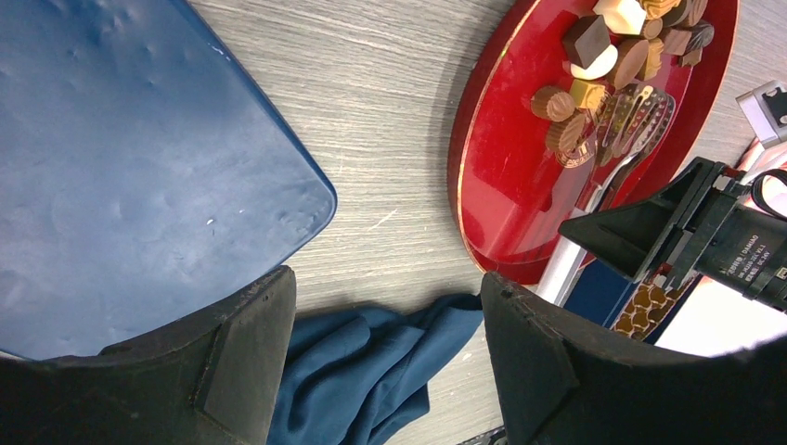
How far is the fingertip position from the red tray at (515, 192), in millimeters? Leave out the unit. 230
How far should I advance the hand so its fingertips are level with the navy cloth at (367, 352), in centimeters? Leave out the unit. 4.3
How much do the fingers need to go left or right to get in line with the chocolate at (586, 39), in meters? 0.135 right
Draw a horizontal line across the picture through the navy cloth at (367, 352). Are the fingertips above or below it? above
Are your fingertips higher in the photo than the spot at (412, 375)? yes
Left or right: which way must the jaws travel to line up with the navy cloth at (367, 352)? left
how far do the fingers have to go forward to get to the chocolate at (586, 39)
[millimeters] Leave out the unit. 192
